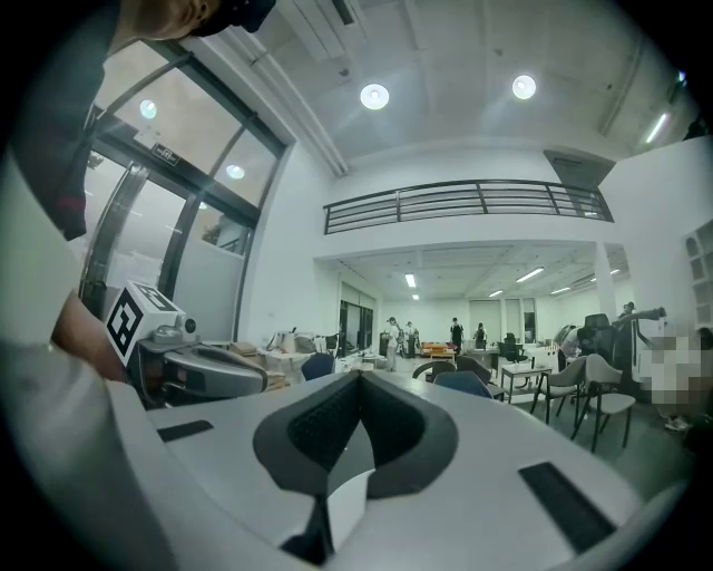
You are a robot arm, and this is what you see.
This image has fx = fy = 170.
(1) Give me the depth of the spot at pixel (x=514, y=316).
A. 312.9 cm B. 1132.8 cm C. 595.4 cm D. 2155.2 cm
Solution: C
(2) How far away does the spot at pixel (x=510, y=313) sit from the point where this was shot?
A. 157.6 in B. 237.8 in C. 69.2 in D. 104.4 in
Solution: B
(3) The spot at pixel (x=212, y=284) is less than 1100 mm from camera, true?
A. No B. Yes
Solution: A
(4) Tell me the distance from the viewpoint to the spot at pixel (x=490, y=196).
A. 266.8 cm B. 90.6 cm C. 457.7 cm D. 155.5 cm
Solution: A
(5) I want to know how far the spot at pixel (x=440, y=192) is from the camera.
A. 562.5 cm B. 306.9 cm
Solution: B
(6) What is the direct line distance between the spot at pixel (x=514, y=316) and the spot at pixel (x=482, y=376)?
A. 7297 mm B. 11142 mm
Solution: A
